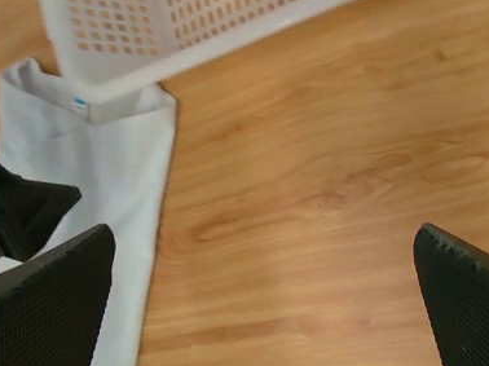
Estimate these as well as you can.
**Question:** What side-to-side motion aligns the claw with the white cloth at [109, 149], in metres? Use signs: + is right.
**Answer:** -0.159

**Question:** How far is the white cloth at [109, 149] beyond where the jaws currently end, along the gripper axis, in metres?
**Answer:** 0.261

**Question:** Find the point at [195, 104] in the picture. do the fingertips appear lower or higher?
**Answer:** lower

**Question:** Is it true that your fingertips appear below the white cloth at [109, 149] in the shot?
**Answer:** yes

